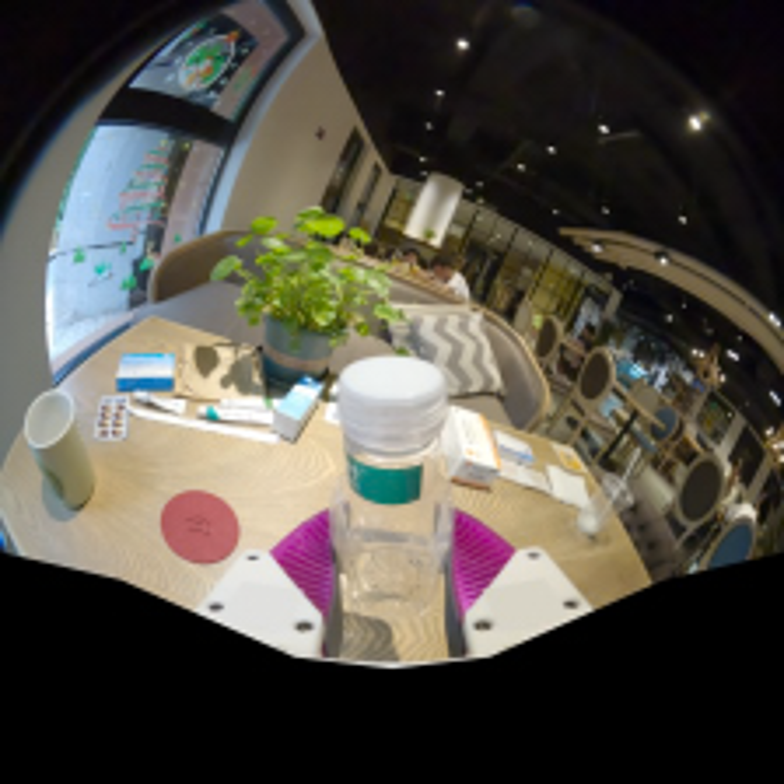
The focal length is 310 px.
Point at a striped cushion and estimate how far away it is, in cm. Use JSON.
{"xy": [460, 344], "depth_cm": 131.0}
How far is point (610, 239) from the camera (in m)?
3.49
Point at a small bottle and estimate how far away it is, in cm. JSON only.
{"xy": [390, 512], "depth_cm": 10.5}
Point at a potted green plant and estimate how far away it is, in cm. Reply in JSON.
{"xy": [309, 299], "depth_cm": 42.6}
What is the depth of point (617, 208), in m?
2.57
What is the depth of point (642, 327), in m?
4.75
